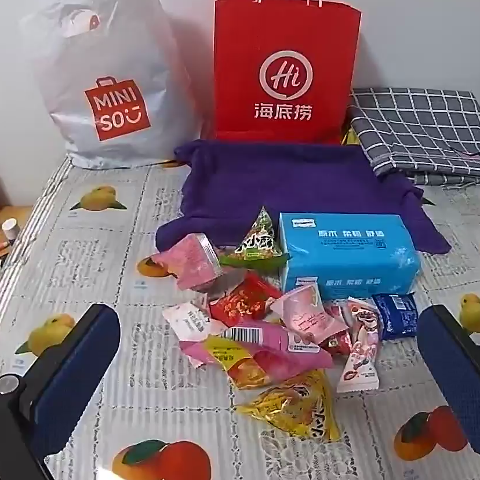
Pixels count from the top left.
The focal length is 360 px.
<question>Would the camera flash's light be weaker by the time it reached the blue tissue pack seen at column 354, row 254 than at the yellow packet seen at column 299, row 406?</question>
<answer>Yes.</answer>
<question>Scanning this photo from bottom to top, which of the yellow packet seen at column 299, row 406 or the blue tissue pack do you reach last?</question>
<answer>The blue tissue pack.</answer>
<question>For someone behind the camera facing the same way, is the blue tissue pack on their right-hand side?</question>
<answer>Yes.</answer>
